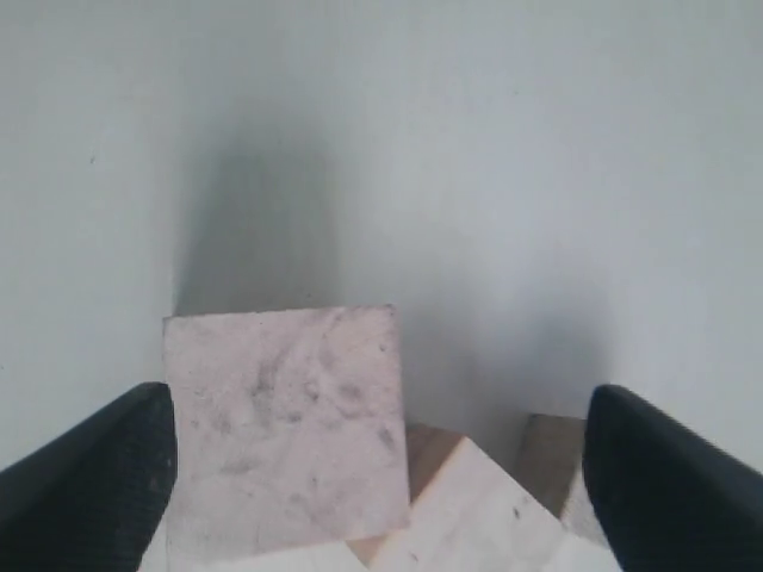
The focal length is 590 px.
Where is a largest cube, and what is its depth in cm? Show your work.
Location: (284, 423)
Endpoints: (274, 313), (289, 546)
Size in the image = sqrt((289 - 274)**2 + (546 - 313)**2) = 233 px
True size ~ 7.3 cm
Depth = focal length * true size / size in the image = 590 * 7.3 / 233 = 18.5 cm
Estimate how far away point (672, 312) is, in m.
0.334
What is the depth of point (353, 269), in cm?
29.0
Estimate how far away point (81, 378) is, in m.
0.255
